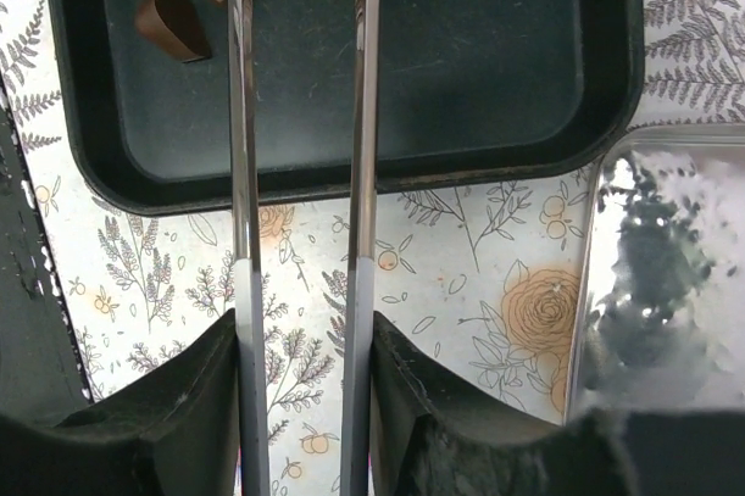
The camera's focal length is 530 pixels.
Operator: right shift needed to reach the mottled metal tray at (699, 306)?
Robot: Yes.
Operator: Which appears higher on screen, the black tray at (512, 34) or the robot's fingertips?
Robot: The black tray at (512, 34) is higher in the image.
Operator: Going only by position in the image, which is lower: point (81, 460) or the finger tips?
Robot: Point (81, 460) is lower in the image.
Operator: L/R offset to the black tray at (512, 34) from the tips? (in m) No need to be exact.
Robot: 0.09 m to the right, approximately.
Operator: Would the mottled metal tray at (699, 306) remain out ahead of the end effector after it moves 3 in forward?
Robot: No.
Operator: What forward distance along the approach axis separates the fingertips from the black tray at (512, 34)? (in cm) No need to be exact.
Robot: Close to 14 cm.
